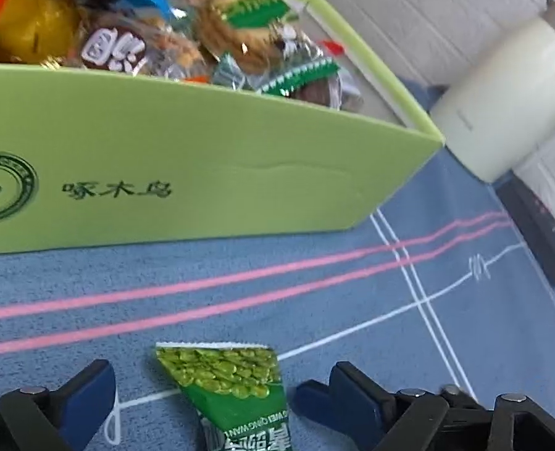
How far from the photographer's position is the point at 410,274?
0.32 metres

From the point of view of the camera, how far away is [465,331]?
0.33 metres

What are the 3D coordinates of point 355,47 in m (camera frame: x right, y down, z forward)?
(0.055, -0.122, 0.296)

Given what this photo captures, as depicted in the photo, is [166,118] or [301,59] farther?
[301,59]

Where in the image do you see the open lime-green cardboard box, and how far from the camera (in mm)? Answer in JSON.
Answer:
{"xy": [118, 169], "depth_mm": 157}

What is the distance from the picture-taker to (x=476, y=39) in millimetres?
648

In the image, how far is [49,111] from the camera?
12.0 cm

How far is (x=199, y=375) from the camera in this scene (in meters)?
0.17

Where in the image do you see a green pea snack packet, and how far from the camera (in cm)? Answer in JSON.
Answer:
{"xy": [240, 417], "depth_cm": 15.7}

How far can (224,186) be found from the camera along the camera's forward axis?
7.81 inches

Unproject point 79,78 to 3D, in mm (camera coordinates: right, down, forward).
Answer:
(-54, -42, 116)

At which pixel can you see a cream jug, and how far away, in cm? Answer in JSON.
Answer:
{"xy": [526, 96], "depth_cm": 48.0}

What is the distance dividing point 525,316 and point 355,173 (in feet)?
0.97

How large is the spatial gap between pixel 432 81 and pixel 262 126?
637 mm

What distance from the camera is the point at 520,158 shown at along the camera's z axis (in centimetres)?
54.7

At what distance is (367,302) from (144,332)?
0.14 metres

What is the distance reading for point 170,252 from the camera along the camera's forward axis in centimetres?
21.4

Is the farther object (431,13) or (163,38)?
(431,13)

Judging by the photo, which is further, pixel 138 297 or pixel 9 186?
pixel 138 297

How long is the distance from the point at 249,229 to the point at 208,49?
0.10 metres
